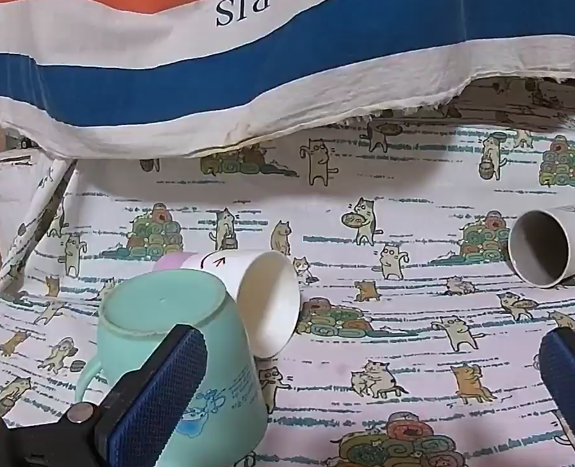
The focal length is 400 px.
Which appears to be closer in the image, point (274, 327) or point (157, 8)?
point (274, 327)

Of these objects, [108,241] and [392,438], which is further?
[108,241]

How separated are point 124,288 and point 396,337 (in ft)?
0.670

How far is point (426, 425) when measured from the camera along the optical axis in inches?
8.06

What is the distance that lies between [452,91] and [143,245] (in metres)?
0.376

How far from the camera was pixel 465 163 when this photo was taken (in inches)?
15.74

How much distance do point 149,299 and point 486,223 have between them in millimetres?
374

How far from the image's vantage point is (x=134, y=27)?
368 mm

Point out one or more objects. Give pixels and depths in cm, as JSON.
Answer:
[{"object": "teal mug", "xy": [225, 362], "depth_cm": 18.4}, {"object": "white cup", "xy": [261, 299], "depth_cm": 32.1}, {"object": "cat-print cloth", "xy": [405, 427], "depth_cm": 20.6}]

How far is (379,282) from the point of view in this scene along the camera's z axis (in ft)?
1.269

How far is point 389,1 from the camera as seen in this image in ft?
0.899

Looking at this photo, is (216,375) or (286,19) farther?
(286,19)

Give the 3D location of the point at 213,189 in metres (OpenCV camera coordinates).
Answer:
(-0.085, -0.049, 0.443)

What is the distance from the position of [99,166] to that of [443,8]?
0.417 metres

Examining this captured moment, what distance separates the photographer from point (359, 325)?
318mm

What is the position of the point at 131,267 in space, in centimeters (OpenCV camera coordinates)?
(-18.9, 4.1, 44.8)

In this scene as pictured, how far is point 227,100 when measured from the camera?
1.171 ft

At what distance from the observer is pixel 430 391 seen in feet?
0.759
